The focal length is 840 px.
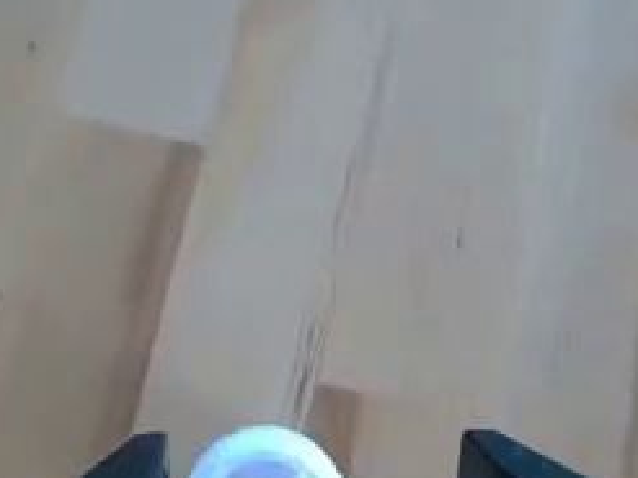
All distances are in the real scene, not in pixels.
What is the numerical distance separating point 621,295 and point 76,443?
14.8cm

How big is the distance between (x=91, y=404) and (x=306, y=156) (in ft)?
0.288

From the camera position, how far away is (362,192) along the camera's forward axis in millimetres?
230

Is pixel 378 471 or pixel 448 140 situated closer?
pixel 378 471

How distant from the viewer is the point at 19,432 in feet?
0.679

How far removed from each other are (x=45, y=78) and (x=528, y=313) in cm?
14.6

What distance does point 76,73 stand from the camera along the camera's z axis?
0.765 ft

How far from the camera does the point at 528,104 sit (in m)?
0.240

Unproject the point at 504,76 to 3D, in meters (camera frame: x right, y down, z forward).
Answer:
(0.051, -0.044, 0.242)

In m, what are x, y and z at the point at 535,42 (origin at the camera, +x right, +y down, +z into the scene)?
(0.060, -0.054, 0.245)

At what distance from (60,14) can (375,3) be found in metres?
0.089

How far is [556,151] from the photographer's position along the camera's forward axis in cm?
23.7

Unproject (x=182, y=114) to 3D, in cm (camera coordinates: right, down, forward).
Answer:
(-3.8, -3.4, 23.2)

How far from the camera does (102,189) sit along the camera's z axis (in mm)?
225

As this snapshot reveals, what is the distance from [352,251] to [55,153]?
8.5 cm

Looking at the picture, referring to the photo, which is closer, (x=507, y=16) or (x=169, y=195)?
(x=169, y=195)

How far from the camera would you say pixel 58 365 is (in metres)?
0.212

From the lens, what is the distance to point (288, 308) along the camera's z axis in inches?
8.68

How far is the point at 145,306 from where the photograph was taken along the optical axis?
218 millimetres

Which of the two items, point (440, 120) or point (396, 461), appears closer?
point (396, 461)

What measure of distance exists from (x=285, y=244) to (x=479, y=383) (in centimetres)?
6.2
